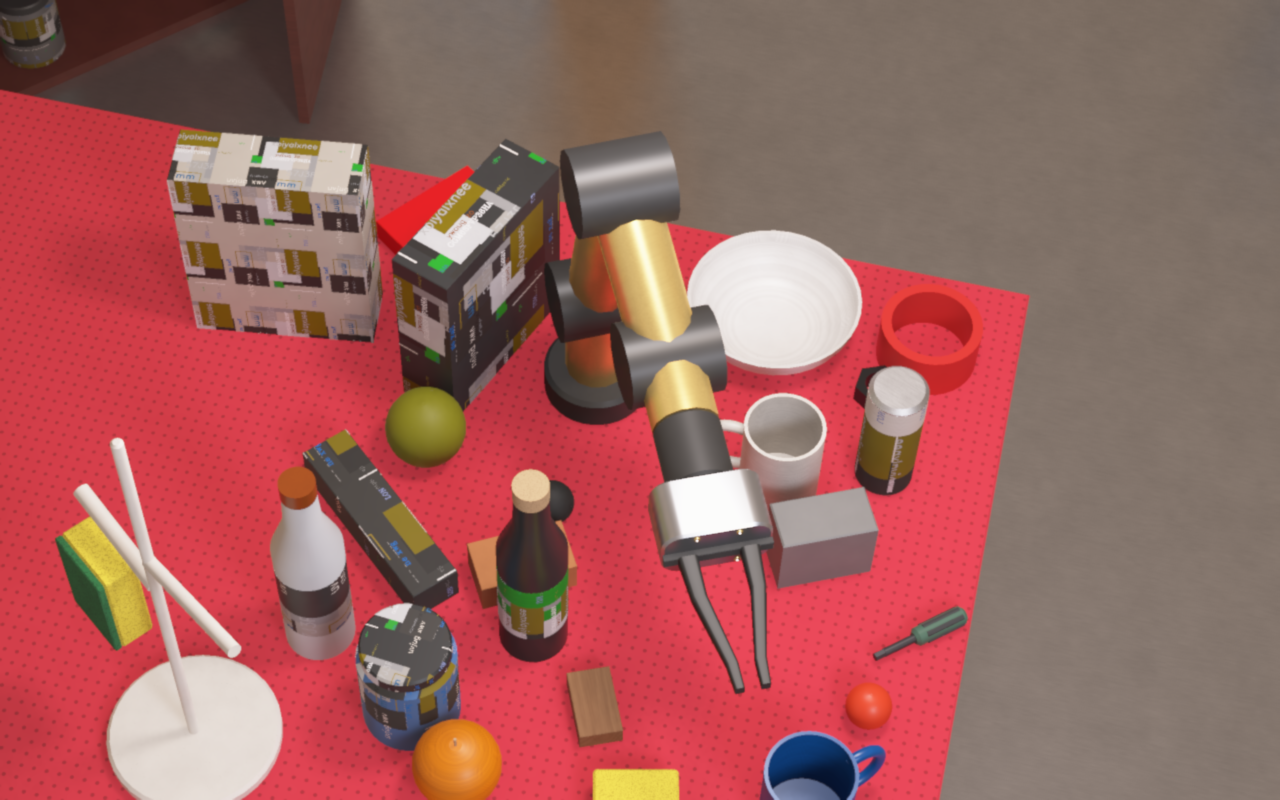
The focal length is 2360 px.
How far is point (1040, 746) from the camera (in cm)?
269.0
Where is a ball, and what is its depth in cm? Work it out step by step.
Location: (425, 427)
Edges: (385, 427), (465, 427)
Apparent size = 465 - 385 = 80 px
Real size ≈ 7.1 cm
Depth = focal length × real size / apparent size = 2360 × 7.1 / 80 = 209.4 cm
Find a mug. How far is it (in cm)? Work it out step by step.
Location: (782, 438)
Edges: (763, 398), (797, 498)
Apparent size = √((797 - 763)² + (498 - 398)²) = 106 px
Real size ≈ 9.4 cm
Depth = focal length × real size / apparent size = 2360 × 9.4 / 106 = 209.3 cm
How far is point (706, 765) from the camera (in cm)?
198.3
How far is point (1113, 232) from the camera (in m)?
3.137
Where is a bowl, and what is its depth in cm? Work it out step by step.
Location: (777, 300)
Edges: (736, 236), (821, 363)
Apparent size = √((821 - 736)² + (363 - 236)²) = 153 px
Real size ≈ 15.2 cm
Depth = focal length × real size / apparent size = 2360 × 15.2 / 153 = 234.5 cm
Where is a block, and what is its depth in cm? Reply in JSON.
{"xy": [822, 537], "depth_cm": 203.4}
